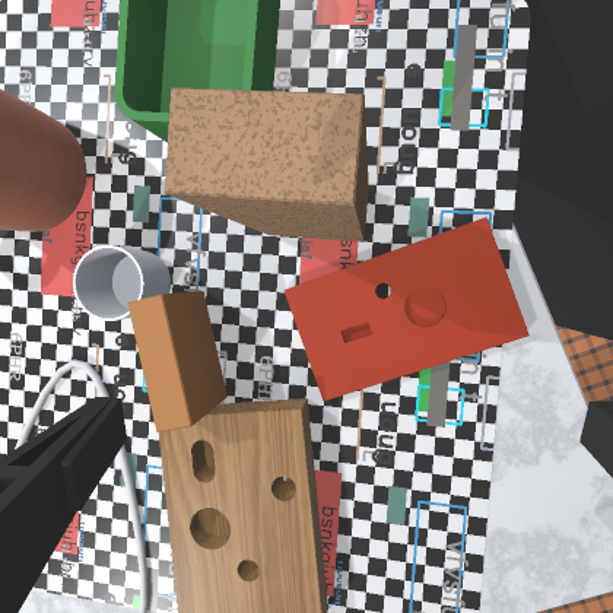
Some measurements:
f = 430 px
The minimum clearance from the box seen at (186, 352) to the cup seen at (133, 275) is 0.4 centimeters.
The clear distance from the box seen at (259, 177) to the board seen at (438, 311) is 1.3 centimeters.
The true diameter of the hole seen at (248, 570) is 1.5 centimeters.
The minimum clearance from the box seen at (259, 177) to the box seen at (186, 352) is 6.3 centimeters.
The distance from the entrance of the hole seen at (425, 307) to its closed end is 0.5 centimeters.
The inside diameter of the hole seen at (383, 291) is 1.1 centimeters.
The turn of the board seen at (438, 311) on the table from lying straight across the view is 20 deg.
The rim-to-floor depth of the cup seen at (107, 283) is 3.9 centimeters.
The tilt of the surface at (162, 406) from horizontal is 0 deg.
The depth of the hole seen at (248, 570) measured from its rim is 1.7 centimeters.
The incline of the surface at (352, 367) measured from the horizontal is 0 deg.
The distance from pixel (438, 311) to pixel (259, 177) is 18.3 centimeters.
